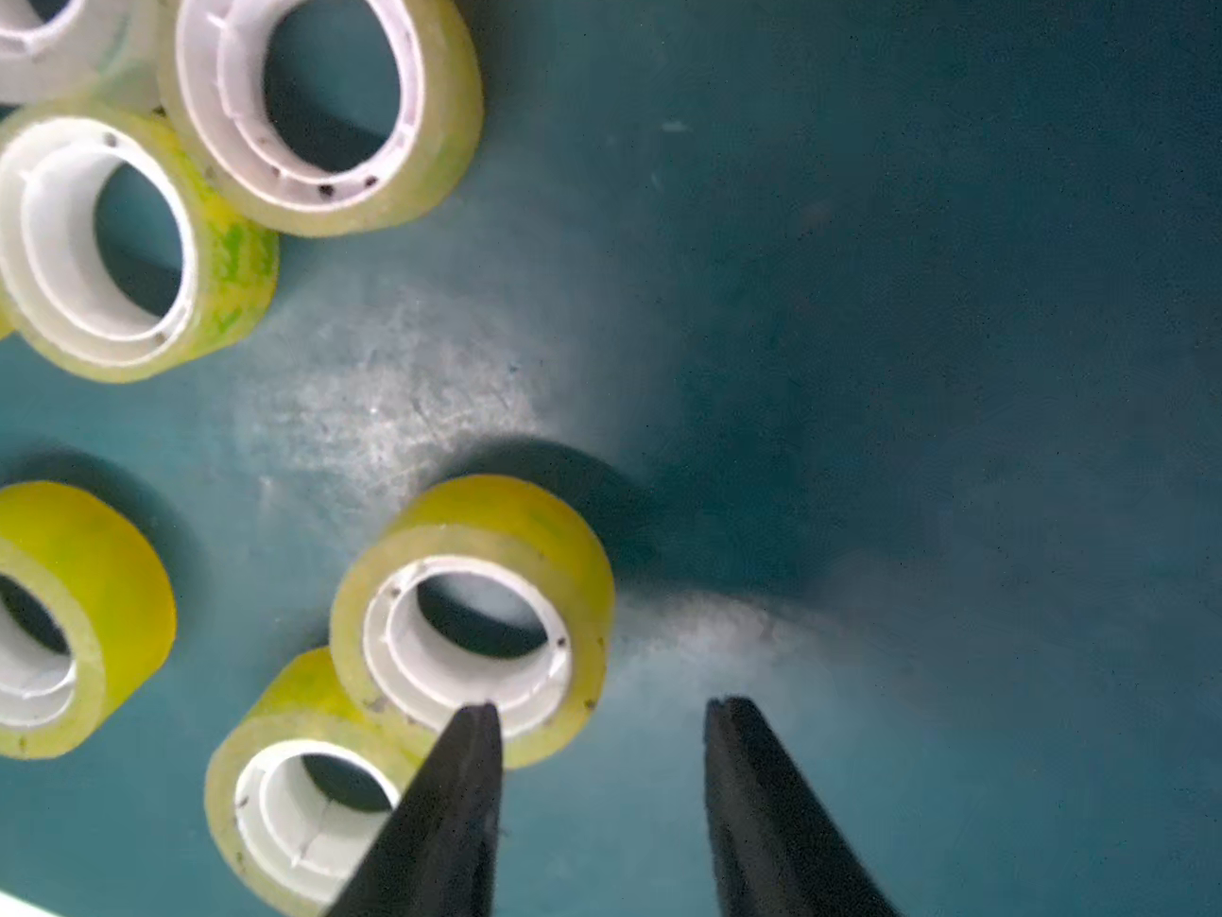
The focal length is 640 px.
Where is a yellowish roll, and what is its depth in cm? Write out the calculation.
Position in the image: (491, 529)
Endpoints: (336, 598), (608, 636)
Apparent size = √((608 − 336)² + (636 − 598)²) = 275 px
Physical size ≈ 4.6 cm
Distance from the camera = focal length × physical size ÷ apparent size = 640 × 4.6 ÷ 275 = 10.7 cm
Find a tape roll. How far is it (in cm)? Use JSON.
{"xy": [25, 695], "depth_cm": 12.6}
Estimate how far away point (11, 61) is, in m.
0.096
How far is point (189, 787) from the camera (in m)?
0.146
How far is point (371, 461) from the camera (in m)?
0.122
